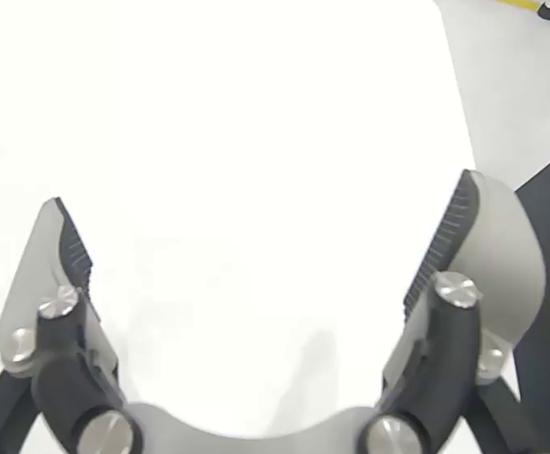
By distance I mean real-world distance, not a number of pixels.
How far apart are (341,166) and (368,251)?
70 mm

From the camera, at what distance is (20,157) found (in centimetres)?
25.1

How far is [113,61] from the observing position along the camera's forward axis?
307 millimetres

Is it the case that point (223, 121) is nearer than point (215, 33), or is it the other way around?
point (223, 121)

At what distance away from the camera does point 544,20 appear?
1828mm

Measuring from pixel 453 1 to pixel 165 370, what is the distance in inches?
83.49

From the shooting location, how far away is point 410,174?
306 mm

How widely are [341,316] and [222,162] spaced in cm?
13.0

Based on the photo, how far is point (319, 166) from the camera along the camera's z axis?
0.967 feet

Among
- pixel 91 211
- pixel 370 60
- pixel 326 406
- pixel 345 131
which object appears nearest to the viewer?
pixel 326 406

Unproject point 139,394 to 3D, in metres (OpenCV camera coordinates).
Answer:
(-0.068, 0.087, 0.204)

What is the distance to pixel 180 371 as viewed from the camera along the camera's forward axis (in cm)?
21.3

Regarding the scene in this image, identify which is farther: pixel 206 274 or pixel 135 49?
pixel 135 49

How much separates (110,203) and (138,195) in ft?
0.062

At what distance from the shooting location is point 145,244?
0.792 ft

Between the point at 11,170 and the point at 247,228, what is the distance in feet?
0.545

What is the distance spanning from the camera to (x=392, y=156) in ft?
1.025

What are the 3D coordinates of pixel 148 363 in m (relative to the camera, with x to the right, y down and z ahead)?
(-0.066, 0.073, 0.211)

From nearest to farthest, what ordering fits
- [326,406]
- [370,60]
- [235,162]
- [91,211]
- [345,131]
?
[326,406]
[91,211]
[235,162]
[345,131]
[370,60]

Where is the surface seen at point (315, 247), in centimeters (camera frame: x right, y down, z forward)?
(2.9, 1.3, 26.3)

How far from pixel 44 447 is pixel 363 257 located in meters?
0.208

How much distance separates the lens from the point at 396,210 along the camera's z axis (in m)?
0.289

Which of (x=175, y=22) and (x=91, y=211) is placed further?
(x=175, y=22)
